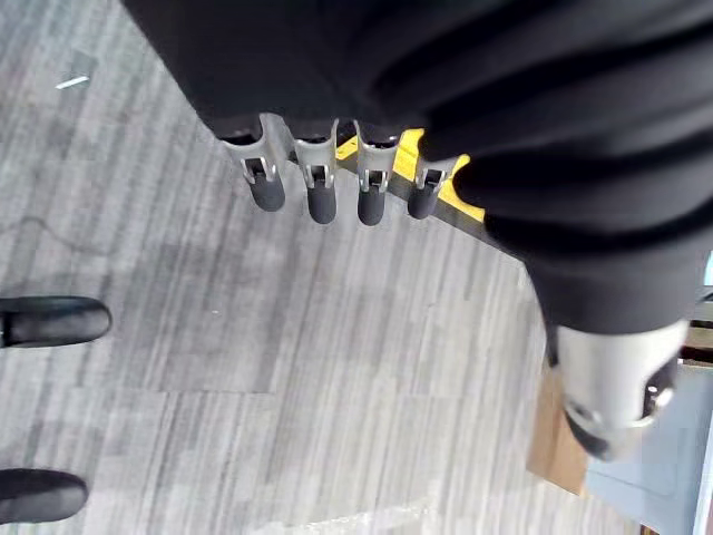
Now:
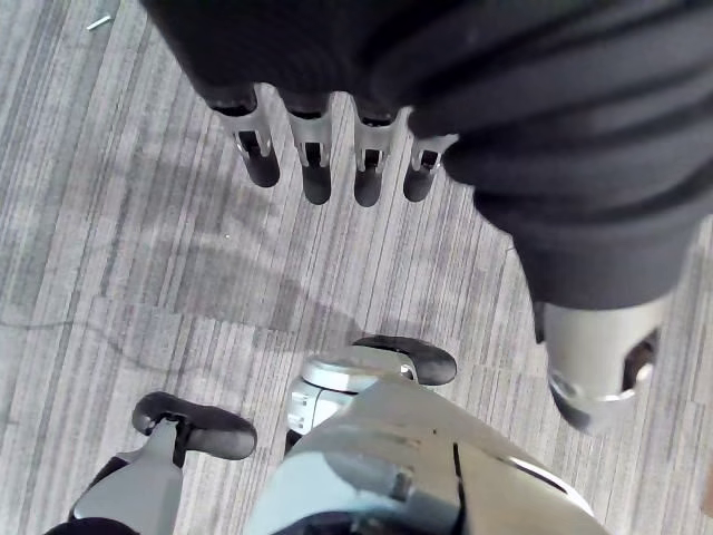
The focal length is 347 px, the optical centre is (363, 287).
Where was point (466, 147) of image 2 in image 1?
on the gripper
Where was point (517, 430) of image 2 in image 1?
[427, 420]
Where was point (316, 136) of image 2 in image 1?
moved
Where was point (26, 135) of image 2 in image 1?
out of view
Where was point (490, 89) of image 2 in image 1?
on the gripper
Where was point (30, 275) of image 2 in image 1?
out of view
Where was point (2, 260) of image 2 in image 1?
out of view
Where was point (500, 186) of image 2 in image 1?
on the gripper
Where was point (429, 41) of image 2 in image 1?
on the gripper
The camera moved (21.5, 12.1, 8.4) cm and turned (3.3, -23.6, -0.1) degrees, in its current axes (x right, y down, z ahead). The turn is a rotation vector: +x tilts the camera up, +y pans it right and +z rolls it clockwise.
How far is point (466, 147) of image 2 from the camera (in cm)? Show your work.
In image 1: it moves with the camera, so can't triangulate
Depth ~ 7.0 cm
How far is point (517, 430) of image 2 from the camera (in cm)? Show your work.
In image 1: (427, 420)
Lens distortion: small
Without the rotation = (427, 420) rotated by (-3.3, 23.6, 0.1) degrees = (602, 472)
Disparity in x = 602 - 517 = 85 px
Pixels from centre = 602 - 363 = 239 px
Depth = (focal length * move right - pixels from centre * move ahead) / disparity = (347 * 21.5 - 239 * 8.4) / 85 = (7460.5 - 2007.6) / 85 = 5452.9 / 85 = 64.2 cm
